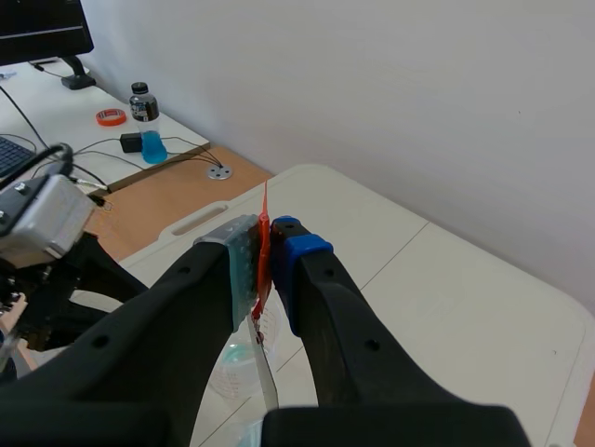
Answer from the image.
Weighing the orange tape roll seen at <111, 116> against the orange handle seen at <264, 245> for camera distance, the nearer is the orange handle.
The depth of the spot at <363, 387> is 57 millimetres.
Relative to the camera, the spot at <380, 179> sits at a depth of 813 millimetres.
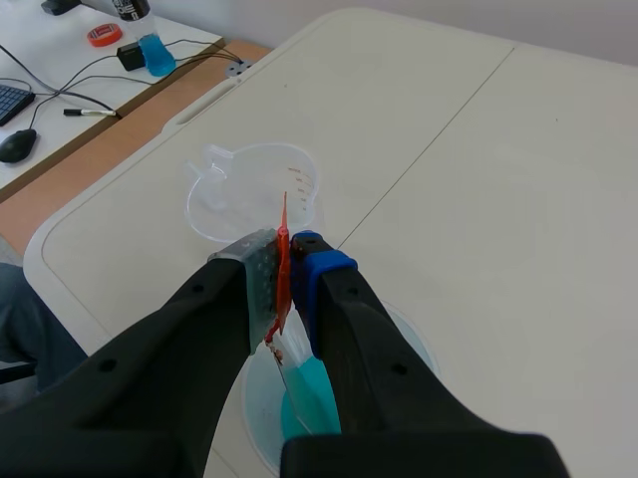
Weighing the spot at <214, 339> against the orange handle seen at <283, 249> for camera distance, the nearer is the spot at <214, 339>.
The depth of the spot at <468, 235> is 323 millimetres.
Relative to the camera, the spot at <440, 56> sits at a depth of 474 millimetres.
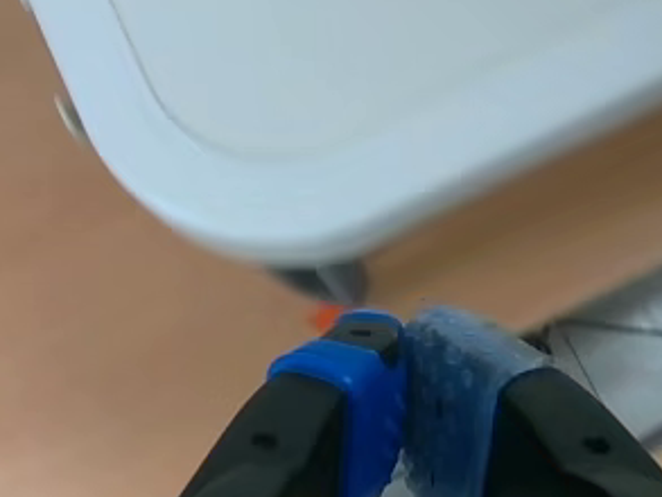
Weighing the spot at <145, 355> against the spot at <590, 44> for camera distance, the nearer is the spot at <590, 44>.
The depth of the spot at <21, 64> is 514 millimetres.
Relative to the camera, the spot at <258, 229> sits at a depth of 238 millimetres.
